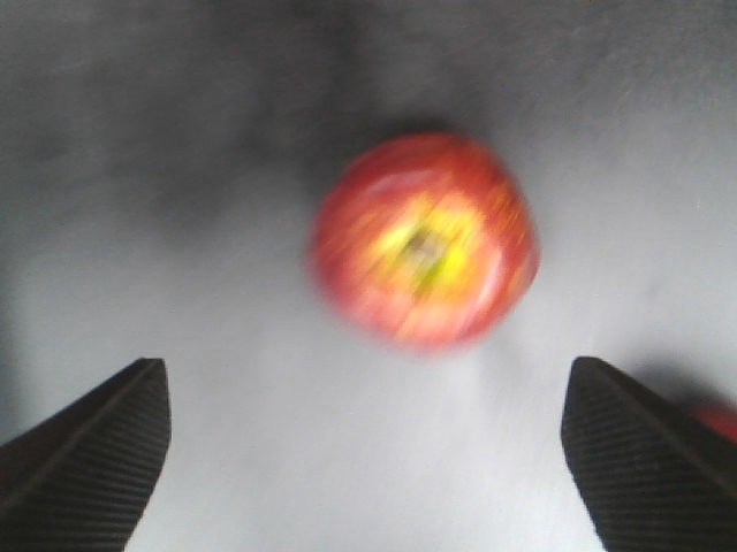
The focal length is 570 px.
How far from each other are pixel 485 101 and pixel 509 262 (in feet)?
0.274

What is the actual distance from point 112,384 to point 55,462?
0.077 ft

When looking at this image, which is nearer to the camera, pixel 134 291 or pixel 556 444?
pixel 556 444

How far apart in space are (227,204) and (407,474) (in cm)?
12.8

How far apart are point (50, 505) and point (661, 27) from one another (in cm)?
22.4

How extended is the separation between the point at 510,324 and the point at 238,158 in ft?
0.405

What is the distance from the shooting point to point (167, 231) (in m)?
0.231

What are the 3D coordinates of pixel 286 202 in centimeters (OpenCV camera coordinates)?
(-3.2, -2.2, 22.4)

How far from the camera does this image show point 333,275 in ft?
0.533

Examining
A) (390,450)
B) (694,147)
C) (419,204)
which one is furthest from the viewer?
(390,450)

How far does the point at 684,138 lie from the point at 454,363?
0.116 metres

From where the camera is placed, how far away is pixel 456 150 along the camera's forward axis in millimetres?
164

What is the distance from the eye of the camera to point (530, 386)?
0.218 meters

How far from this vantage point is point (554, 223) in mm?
212

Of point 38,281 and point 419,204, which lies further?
point 38,281

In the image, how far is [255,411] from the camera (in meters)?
0.231

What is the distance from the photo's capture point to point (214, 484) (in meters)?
0.235

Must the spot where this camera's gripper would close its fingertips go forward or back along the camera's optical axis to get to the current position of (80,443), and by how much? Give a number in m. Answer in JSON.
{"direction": "back", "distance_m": 0.037}

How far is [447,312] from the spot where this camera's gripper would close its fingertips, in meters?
0.044

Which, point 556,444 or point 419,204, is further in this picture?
point 556,444

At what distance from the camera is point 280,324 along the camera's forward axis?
0.228 m

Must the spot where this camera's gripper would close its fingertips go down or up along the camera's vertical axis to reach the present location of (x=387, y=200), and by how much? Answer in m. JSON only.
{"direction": "up", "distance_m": 0.045}

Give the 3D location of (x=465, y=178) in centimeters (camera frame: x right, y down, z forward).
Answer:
(2.6, -2.1, 15.2)

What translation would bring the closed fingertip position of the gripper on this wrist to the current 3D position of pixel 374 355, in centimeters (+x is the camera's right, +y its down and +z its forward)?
(0.3, 0.8, 10.4)

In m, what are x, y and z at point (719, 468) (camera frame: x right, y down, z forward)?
(0.047, 0.028, 0.078)

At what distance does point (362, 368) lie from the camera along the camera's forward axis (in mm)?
225

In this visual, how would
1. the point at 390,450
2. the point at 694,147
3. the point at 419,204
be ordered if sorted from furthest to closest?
the point at 390,450 → the point at 694,147 → the point at 419,204
